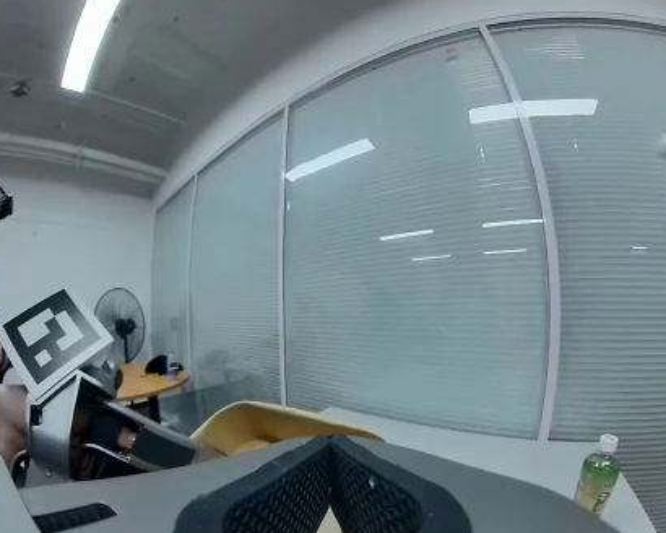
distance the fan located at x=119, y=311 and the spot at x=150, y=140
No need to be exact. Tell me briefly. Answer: ~2.1 metres
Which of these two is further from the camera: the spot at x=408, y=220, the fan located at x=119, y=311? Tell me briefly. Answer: My answer is the fan located at x=119, y=311.
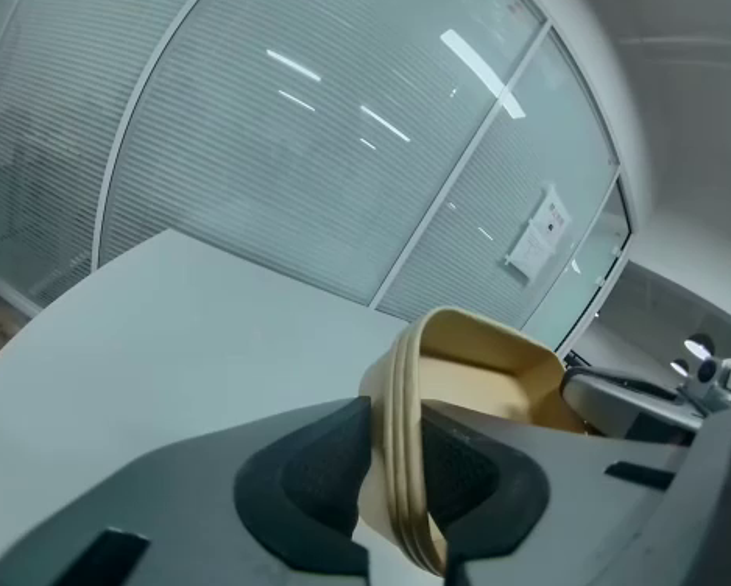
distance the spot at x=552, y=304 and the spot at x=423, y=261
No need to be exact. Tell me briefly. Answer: ~1.2 metres
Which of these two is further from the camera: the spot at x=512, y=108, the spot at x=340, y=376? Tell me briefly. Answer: My answer is the spot at x=512, y=108.
